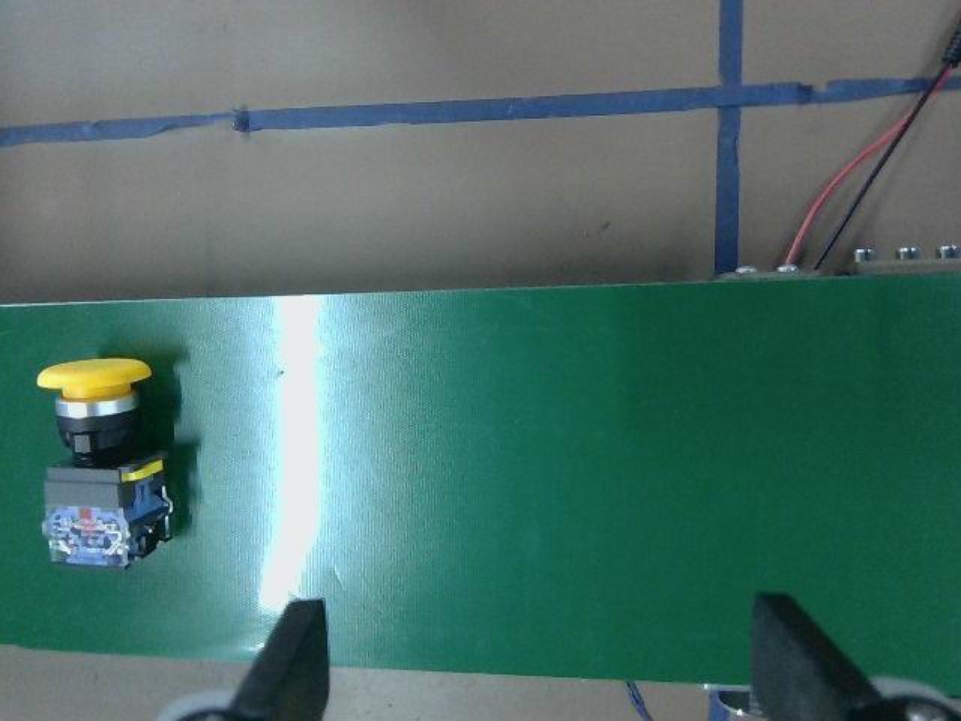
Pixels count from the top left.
sensor-to-yellow-capped button distance (centimeters): 27.7
finger alignment to the yellow-capped button (centimeters): left: 16.5, then up: 3.7
